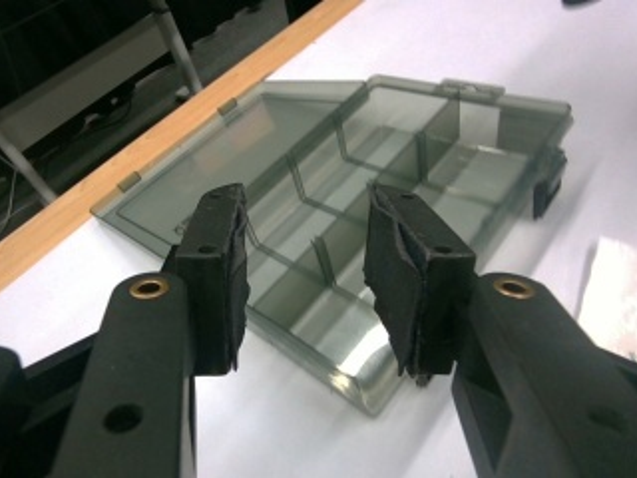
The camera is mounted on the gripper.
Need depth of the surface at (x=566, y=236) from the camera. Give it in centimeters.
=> 24.3 cm
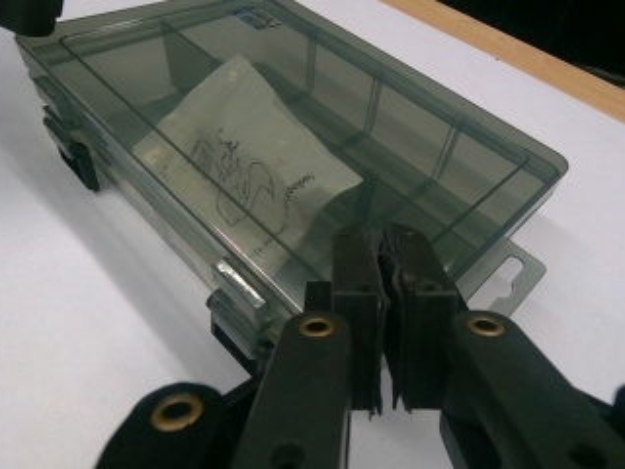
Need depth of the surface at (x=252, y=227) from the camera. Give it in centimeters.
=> 17.0 cm
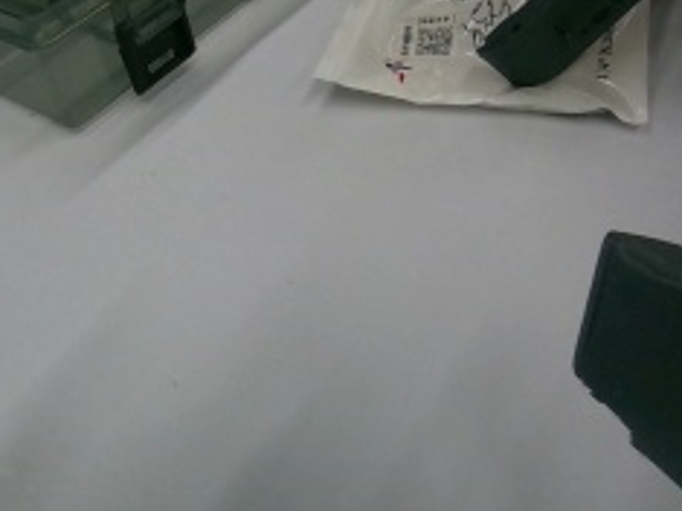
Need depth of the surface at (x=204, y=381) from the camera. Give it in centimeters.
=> 14.0 cm
